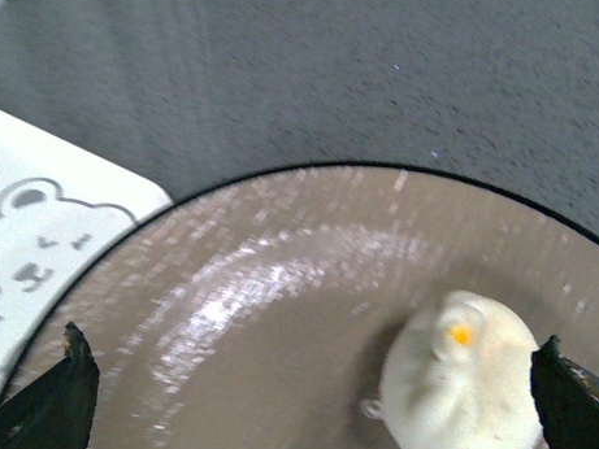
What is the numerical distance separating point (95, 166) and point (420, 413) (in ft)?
0.709

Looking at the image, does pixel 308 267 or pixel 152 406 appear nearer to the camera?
pixel 152 406

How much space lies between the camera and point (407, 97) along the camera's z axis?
33.7cm

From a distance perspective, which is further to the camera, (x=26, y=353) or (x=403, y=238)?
(x=403, y=238)

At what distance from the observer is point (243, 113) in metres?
0.329

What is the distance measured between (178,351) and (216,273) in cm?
3.3

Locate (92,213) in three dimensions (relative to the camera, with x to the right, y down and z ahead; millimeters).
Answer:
(-109, -6, 267)

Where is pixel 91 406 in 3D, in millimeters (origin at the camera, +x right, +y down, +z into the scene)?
(-39, 34, 93)

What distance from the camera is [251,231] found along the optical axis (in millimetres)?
203

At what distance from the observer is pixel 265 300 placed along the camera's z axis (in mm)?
196

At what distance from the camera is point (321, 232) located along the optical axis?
20.8cm

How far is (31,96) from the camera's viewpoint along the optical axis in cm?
34.9

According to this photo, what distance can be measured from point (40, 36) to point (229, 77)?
17.5cm

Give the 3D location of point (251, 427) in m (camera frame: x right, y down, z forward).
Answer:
(-0.016, 0.068, 0.168)

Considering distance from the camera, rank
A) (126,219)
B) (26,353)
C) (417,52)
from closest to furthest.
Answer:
1. (26,353)
2. (126,219)
3. (417,52)

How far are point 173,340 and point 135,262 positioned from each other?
0.031 meters

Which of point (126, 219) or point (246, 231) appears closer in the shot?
point (246, 231)

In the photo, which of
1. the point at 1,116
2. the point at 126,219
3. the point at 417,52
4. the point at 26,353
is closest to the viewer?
the point at 26,353

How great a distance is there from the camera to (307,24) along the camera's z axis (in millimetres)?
407

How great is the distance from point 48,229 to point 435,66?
267 millimetres

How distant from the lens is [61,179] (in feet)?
0.940

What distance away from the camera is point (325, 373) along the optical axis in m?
0.182

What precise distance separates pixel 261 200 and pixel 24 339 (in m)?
0.119
